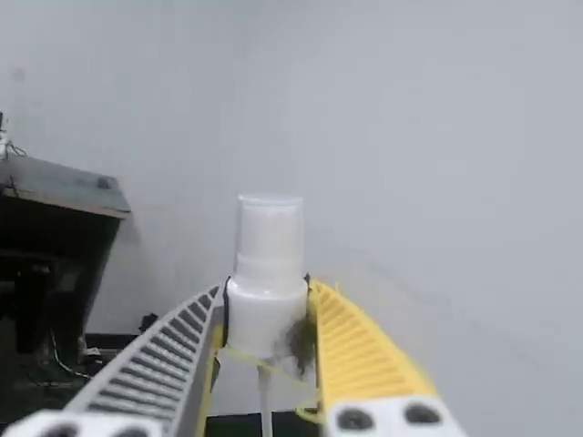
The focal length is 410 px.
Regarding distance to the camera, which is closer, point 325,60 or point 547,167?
point 547,167

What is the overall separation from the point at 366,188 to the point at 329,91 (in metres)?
0.272

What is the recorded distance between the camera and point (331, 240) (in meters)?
0.909

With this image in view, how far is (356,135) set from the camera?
0.890m

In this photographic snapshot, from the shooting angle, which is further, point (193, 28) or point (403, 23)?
point (193, 28)

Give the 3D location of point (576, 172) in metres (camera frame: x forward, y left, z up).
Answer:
(0.572, -0.408, 0.059)

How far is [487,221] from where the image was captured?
652mm

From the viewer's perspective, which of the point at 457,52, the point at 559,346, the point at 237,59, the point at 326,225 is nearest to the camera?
the point at 559,346

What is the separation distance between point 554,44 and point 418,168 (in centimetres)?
27.2

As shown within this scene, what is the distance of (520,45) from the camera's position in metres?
0.645

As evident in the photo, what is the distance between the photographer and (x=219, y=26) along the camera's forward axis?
1.403 m

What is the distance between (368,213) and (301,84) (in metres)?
0.411

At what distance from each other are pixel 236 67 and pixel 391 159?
0.682 metres

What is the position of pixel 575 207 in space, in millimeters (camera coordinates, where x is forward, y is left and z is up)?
(569, -404, 11)

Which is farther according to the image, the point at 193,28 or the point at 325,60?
the point at 193,28

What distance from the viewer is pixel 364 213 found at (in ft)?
2.777

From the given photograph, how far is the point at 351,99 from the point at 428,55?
0.621 ft

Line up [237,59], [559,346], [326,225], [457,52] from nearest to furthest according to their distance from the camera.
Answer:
[559,346] < [457,52] < [326,225] < [237,59]

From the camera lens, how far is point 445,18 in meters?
0.754

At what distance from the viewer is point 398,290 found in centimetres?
76.5

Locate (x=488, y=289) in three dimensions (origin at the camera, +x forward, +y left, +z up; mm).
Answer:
(639, -320, -115)

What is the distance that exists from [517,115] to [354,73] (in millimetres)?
377

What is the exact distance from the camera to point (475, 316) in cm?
64.9
